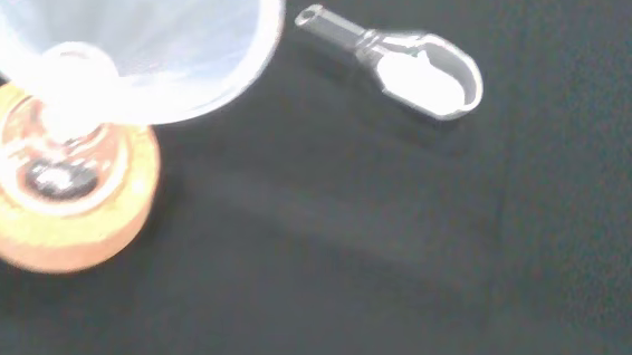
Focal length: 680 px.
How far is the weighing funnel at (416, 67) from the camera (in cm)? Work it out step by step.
Actual span: about 11.0 cm
Opposite edges: (305, 9), (480, 101)
Span in pixels = sqrt((480 - 305)^2 + (101 - 9)^2) = 198 px
Depth = focal length * actual span / span in pixels = 680 * 11.0 / 198 = 37.8 cm
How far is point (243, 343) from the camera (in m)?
0.30
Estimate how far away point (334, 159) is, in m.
0.35
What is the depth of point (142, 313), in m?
0.30
